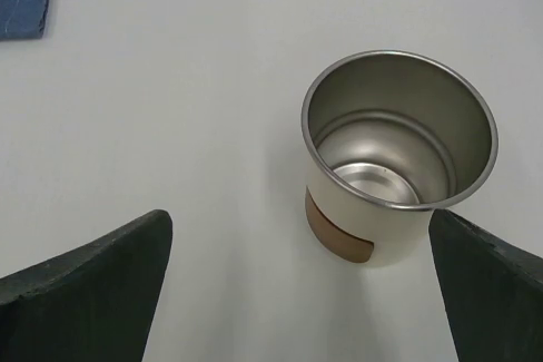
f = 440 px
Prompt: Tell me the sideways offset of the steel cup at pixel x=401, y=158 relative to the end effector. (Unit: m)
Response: 0.053 m right.

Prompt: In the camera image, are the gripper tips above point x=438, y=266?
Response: Yes.

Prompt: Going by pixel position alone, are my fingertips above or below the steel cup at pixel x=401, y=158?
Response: Below.

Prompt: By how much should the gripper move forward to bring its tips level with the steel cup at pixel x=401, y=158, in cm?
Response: ~7.3 cm.

